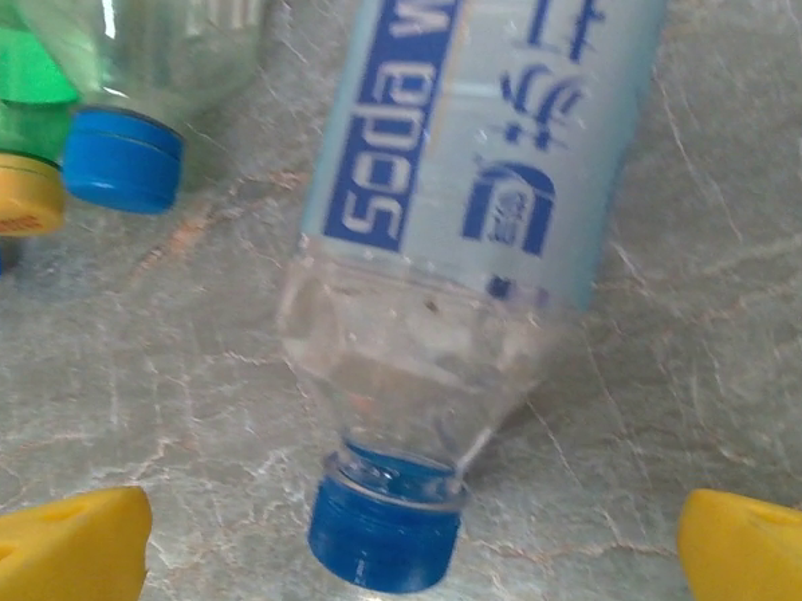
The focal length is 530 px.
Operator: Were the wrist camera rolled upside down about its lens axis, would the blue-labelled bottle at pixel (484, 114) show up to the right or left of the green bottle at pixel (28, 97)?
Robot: Left.
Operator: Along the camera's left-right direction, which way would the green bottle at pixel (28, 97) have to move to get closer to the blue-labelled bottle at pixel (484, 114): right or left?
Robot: Right.
